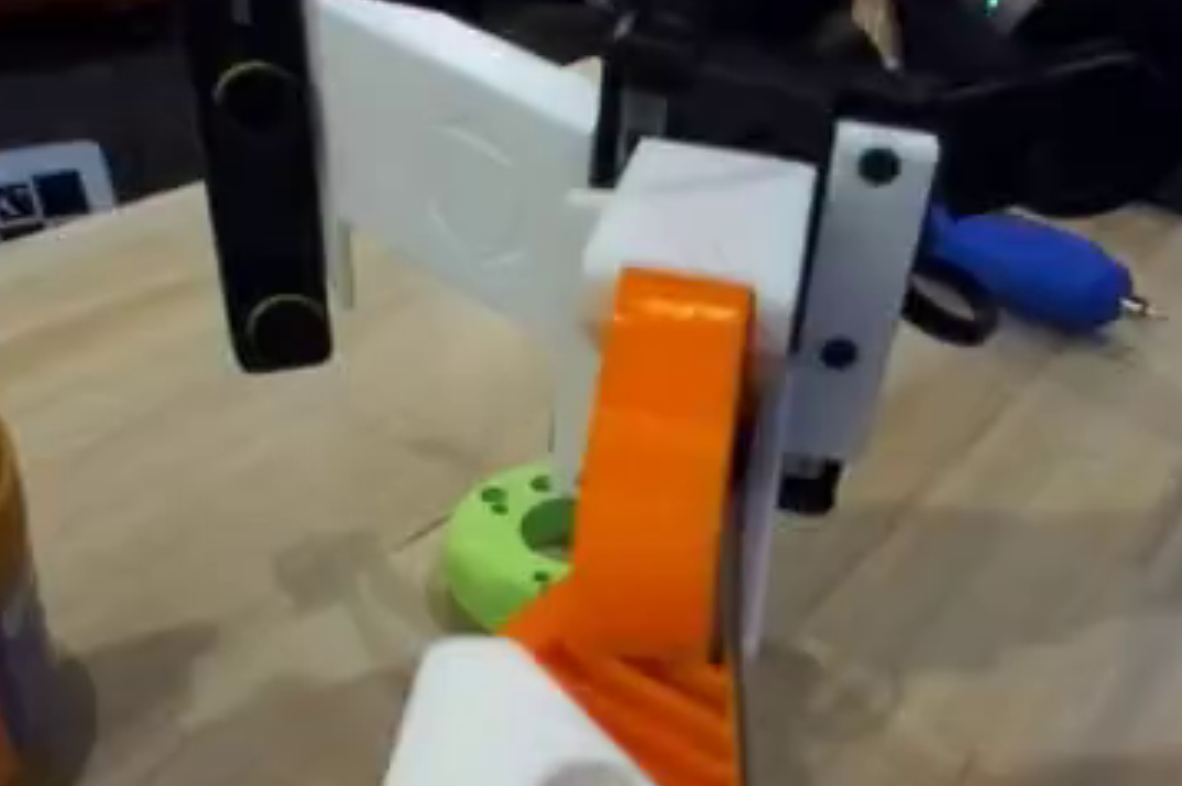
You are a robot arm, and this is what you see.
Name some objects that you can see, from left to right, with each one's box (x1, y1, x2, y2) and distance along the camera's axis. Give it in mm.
1. green plastic ring: [442, 462, 574, 634]; 413 mm
2. blue screwdriver: [918, 208, 1156, 334]; 611 mm

